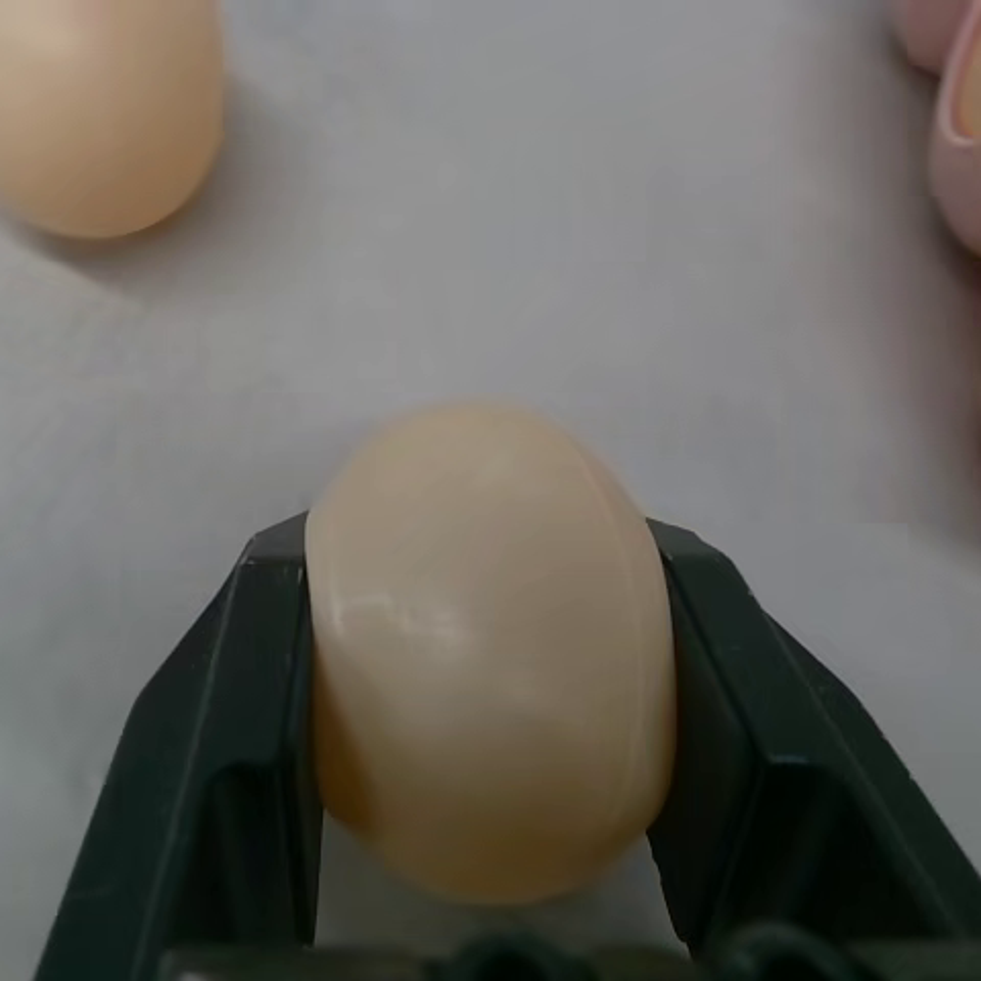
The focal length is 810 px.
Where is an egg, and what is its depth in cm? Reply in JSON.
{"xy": [495, 675], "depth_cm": 6.7}
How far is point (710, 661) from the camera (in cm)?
6.7
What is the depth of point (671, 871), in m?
0.072
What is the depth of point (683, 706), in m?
0.070
